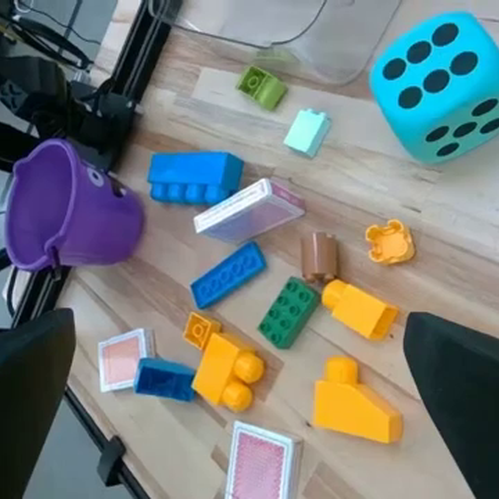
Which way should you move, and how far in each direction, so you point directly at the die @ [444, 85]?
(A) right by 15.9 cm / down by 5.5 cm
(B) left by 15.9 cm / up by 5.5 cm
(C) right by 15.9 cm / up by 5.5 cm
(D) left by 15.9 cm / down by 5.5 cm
(C)

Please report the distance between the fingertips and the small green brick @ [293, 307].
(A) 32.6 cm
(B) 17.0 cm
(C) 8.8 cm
(A)

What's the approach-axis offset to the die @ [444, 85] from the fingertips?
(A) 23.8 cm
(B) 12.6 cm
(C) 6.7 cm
(A)

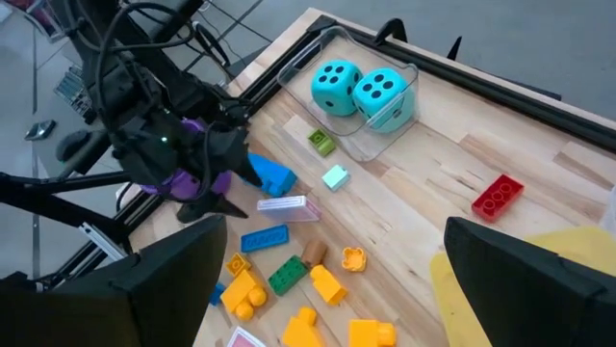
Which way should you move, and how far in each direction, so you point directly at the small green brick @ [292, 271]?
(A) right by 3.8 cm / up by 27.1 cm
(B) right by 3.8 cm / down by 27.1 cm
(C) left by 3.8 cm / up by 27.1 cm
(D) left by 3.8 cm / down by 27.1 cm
(D)

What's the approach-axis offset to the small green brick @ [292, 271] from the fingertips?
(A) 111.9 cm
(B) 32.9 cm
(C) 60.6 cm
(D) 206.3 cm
(B)

